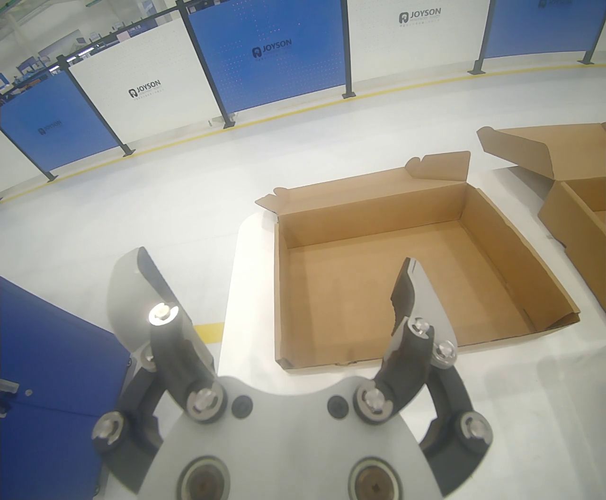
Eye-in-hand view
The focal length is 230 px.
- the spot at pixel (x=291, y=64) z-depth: 252.0 cm
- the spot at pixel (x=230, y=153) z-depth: 245.1 cm
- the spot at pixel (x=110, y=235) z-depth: 195.6 cm
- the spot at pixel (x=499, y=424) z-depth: 21.1 cm
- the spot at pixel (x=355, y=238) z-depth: 40.2 cm
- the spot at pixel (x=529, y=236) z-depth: 33.6 cm
